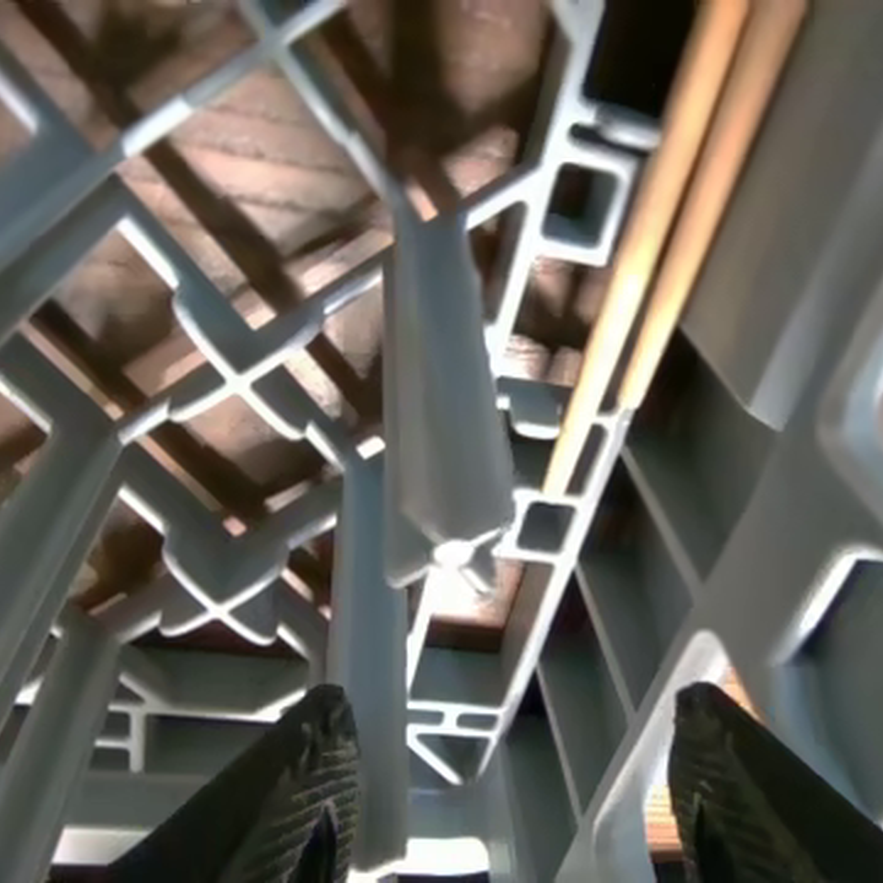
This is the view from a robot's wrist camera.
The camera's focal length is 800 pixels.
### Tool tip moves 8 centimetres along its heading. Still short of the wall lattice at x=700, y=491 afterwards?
No.

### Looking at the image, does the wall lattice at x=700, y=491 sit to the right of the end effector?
Yes.

